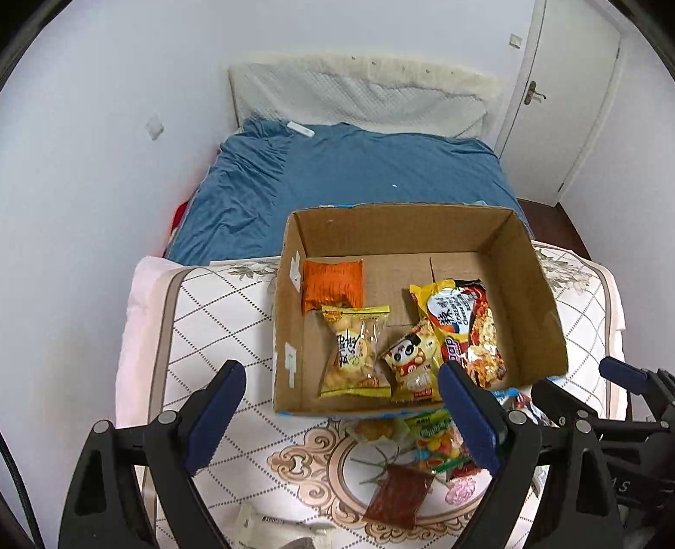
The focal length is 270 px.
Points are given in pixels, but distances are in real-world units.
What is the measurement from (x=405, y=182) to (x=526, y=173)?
126.1cm

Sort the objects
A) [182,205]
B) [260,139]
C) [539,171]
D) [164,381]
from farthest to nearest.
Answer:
[539,171] > [260,139] > [182,205] > [164,381]

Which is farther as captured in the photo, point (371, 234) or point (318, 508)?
point (371, 234)

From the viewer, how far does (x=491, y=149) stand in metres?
1.221

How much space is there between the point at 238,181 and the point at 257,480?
1.071 m

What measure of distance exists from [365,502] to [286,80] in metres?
1.607

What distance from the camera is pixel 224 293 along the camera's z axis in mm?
373

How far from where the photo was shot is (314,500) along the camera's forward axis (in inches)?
9.09

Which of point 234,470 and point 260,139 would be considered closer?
point 234,470

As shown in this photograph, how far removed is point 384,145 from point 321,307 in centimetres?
112.1

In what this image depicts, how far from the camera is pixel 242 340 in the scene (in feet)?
1.167

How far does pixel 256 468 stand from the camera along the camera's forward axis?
0.826ft

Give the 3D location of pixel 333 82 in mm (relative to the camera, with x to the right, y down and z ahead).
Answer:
(-24, -1010, 1131)

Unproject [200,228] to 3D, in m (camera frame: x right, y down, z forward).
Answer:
(-0.508, -0.175, 0.886)

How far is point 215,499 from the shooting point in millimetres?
209

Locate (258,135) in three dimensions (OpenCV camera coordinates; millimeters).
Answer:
(-424, -747, 1243)

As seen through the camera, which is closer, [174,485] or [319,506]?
[174,485]

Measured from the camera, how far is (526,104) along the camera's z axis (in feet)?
3.536

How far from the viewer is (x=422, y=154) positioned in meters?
1.179

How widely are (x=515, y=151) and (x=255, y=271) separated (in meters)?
1.881

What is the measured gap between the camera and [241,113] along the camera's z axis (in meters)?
1.264

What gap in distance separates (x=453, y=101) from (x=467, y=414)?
157.6 centimetres

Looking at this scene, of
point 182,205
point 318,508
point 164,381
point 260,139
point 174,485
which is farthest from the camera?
point 260,139
